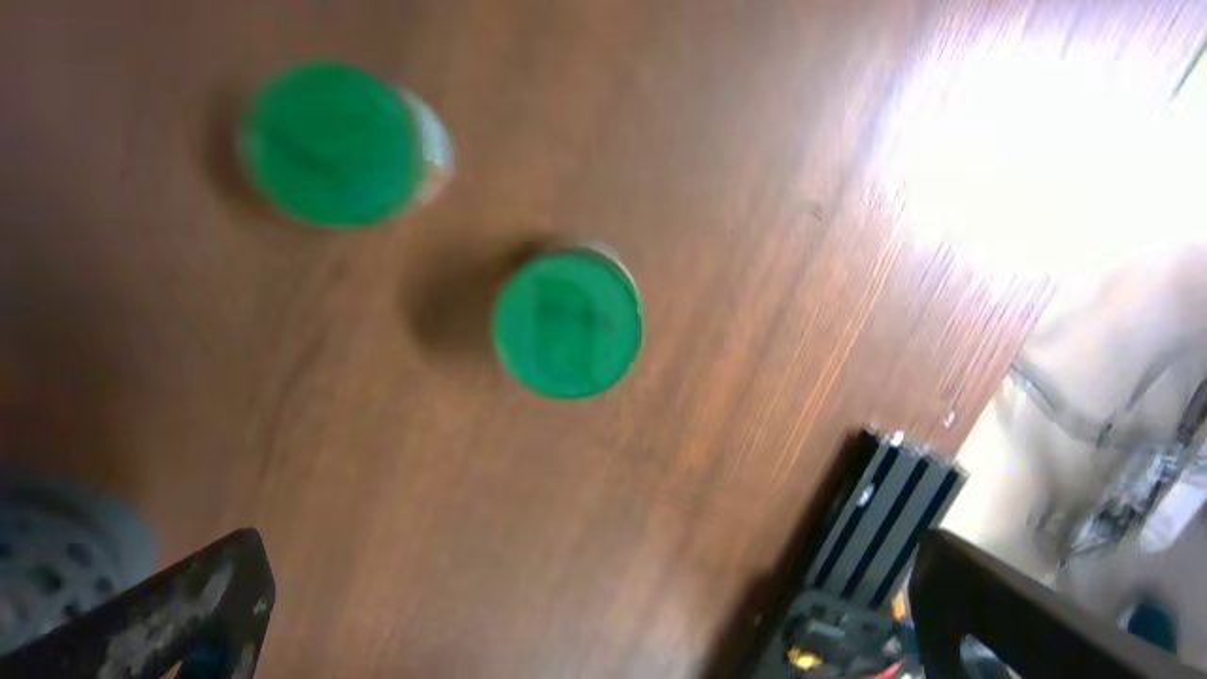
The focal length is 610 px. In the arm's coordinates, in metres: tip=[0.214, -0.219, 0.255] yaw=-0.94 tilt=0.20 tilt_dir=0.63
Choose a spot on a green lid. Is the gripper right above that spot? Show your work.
Green lid: at (568, 308)
Where the gripper would land: (600, 324)
Error right in the picture ≈ -0.013 m
Error up in the picture ≈ 0.007 m
Picture right, in the arm's axes = (cos(yaw), sin(yaw)) = (cos(-0.94), sin(-0.94)) = (0.590, -0.808)
Picture up, in the arm's axes = (-sin(yaw), cos(yaw)) = (0.808, 0.590)
Move = error right * picture right + error up * picture up = -0.013 * (0.590, -0.808) + 0.007 * (0.808, 0.590) = (-0.002, 0.015) m
Goal = tip + move = (0.214, -0.219) + (-0.002, 0.015) = (0.212, -0.204) m
Distance to move = sqrt((-0.002)^2 + 0.015^2) = 0.015 m
Lined up (within 0.02 m)? 0.015 < 0.02, so yes
